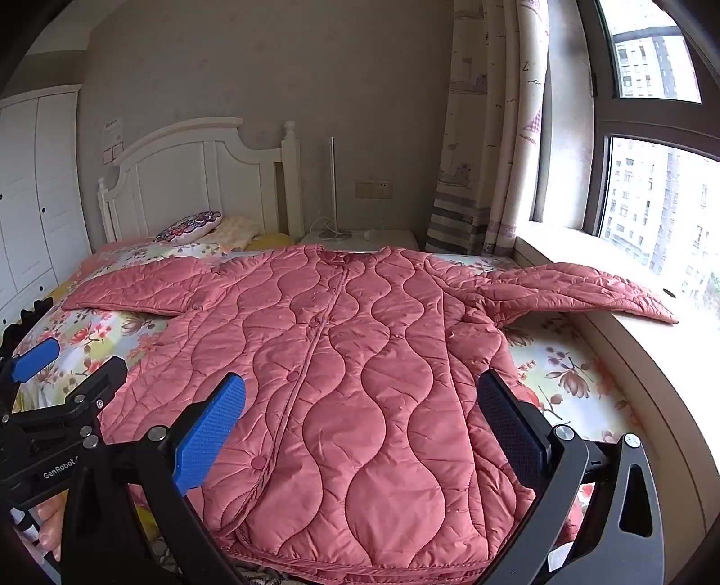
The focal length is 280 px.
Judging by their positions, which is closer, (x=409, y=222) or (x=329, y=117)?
(x=329, y=117)

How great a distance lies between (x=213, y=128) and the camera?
108.6 cm

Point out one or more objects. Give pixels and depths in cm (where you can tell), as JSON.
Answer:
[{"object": "big pink quilted coat", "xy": [351, 360], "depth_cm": 32.5}, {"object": "window ledge", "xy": [599, 324]}]

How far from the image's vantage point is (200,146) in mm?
1131

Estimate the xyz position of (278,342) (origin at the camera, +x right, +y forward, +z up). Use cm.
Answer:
(-11.0, 35.2, -6.0)

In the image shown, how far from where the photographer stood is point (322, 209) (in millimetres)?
1336

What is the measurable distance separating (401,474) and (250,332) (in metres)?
0.280

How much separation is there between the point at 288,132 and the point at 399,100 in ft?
1.790

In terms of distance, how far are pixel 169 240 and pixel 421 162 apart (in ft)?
3.987

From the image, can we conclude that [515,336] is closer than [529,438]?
No

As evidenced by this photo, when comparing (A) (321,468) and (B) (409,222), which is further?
(B) (409,222)

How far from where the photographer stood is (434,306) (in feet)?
1.391

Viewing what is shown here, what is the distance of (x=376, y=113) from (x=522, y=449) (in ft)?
4.477

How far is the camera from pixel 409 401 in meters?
0.265

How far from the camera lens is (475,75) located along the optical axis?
72.5 centimetres

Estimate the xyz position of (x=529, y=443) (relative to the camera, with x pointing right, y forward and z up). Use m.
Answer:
(0.049, 0.062, -0.043)

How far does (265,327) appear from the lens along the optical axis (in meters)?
0.383

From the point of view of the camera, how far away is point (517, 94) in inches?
18.02
